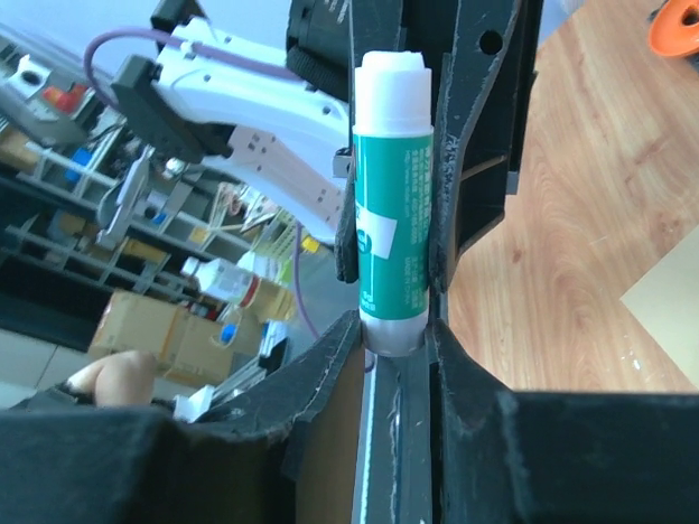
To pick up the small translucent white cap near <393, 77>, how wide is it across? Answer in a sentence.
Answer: That'd be about 0.7 inches.
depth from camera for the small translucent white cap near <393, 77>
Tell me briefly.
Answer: 4.0 inches, roughly.
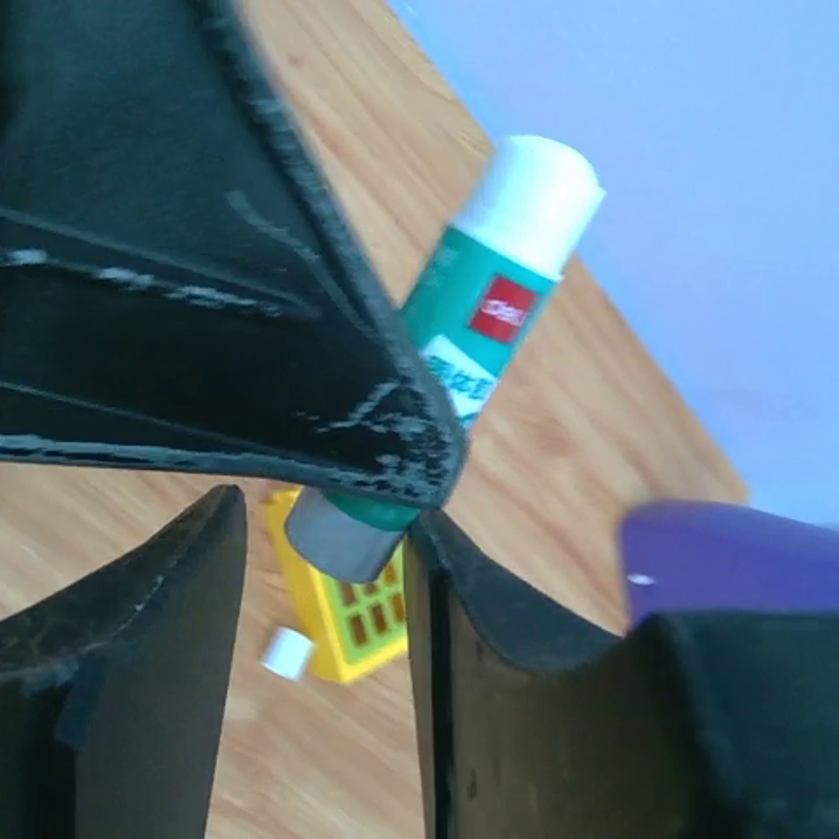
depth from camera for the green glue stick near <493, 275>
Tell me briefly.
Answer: 4.2 inches, roughly.
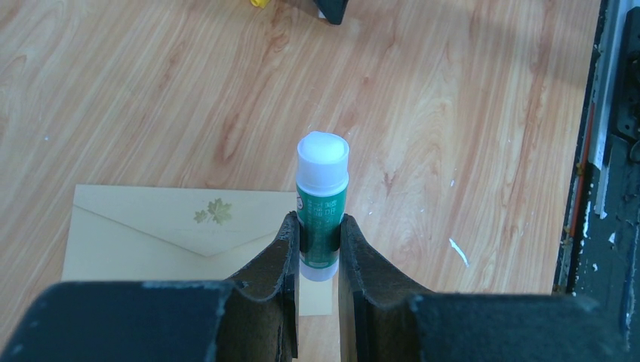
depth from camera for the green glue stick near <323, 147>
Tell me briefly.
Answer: 4.3 inches, roughly.
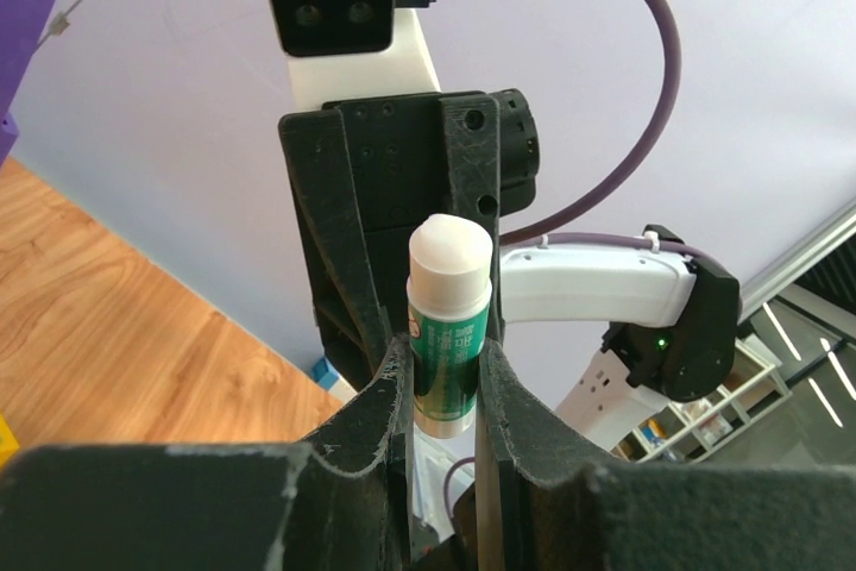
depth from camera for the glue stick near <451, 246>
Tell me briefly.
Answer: 4.2 inches, roughly.
